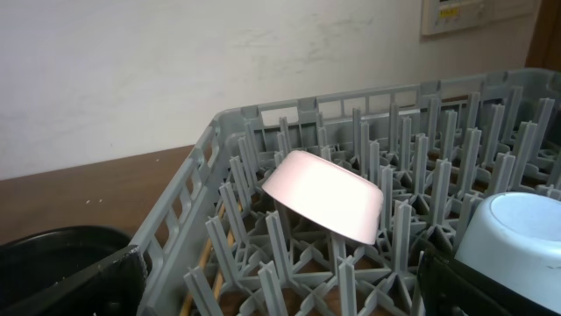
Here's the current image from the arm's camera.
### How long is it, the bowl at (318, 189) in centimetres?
Approximately 10.3 cm.

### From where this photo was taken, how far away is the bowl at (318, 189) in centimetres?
Approximately 24.0 cm.

